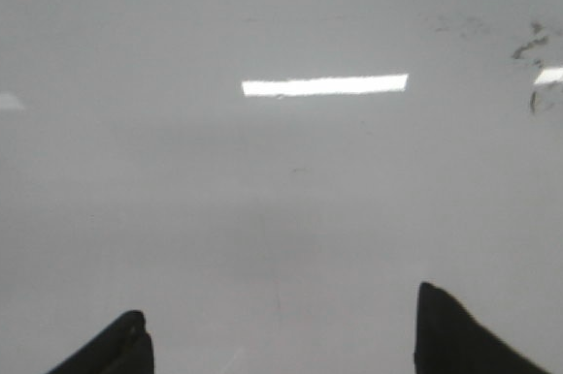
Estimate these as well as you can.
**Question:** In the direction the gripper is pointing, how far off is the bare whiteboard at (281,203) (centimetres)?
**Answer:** 21.7

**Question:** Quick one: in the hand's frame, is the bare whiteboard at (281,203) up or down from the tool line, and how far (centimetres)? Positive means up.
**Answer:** -4.2

